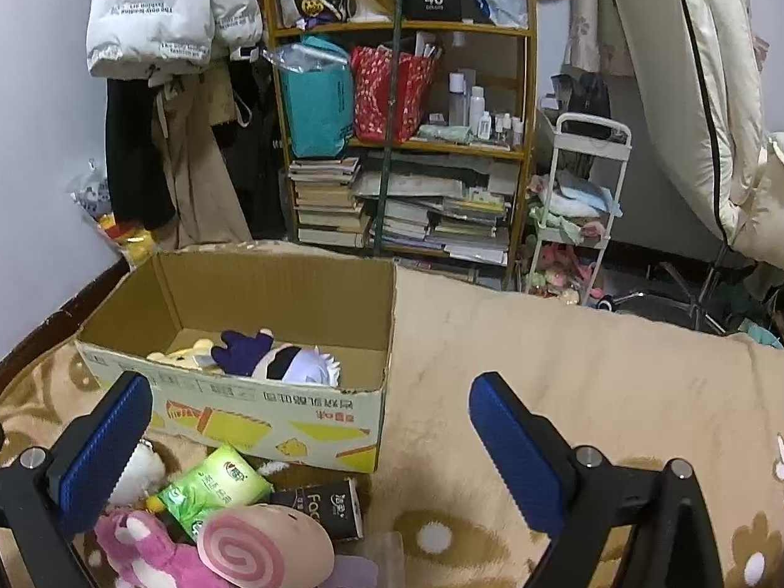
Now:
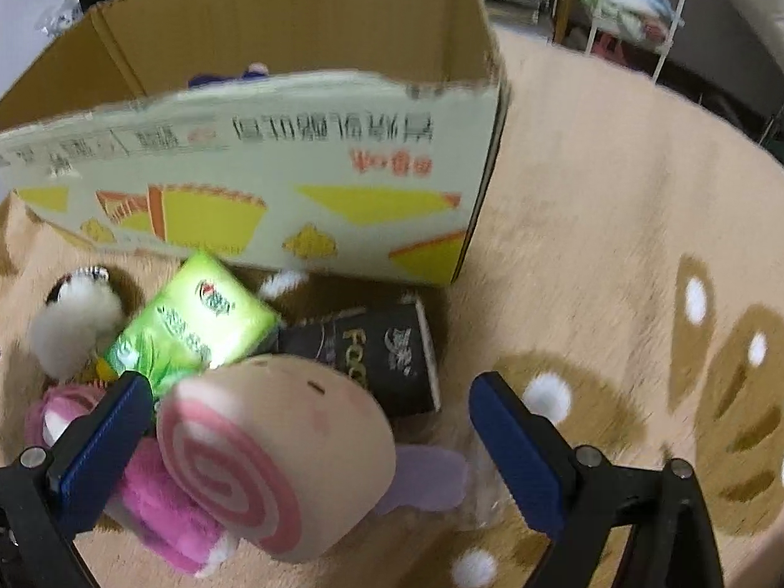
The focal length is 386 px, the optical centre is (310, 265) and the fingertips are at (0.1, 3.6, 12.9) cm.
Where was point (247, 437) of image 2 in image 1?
[260, 532]
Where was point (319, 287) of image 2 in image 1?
[295, 470]
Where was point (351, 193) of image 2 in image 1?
[316, 426]
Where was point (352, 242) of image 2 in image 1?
[315, 449]
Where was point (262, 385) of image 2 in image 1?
[265, 514]
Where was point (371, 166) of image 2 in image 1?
[325, 416]
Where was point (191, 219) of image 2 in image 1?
[224, 426]
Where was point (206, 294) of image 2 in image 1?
[230, 469]
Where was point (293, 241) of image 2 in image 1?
[282, 446]
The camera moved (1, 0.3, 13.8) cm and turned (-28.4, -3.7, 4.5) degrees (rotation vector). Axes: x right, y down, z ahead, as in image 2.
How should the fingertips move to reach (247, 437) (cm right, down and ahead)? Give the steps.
Same point in image 1: (260, 532)
Lens distortion: too large to triangulate
Depth ≈ 9.8 cm
Right of the camera ≈ -1.8 cm
Down from the camera ≈ 4.7 cm
Offset = (right, down, depth) - fingertips = (-1.8, 4.7, 9.8) - (0.1, 3.6, 12.9) = (-1.9, 1.1, -3.1) cm
Is that point where the fingertips would close? maybe
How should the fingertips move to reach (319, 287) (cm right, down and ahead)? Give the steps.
Same point in image 1: (295, 470)
Lens distortion: too large to triangulate
Depth ≈ 19.2 cm
Right of the camera = (x - centre x) · depth / focal length = (319 - 310) · 19.2 / 386 = 0.4 cm
Down from the camera = (y - centre y) · depth / focal length = (287 - 265) · 19.2 / 386 = 1.1 cm
Offset = (right, down, depth) - fingertips = (0.4, 1.1, 19.2) - (0.1, 3.6, 12.9) = (0.3, -2.5, 6.3) cm
Is that point where the fingertips would close? no
